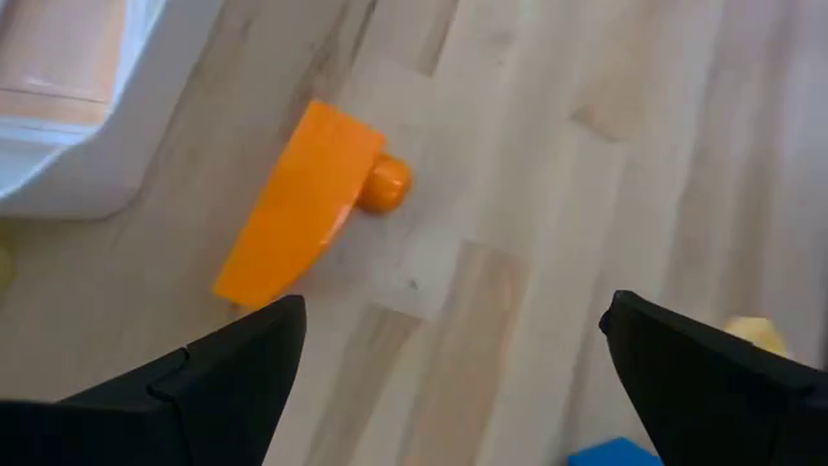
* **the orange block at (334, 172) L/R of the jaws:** left
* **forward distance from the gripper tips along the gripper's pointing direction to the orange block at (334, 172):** 3.5 in
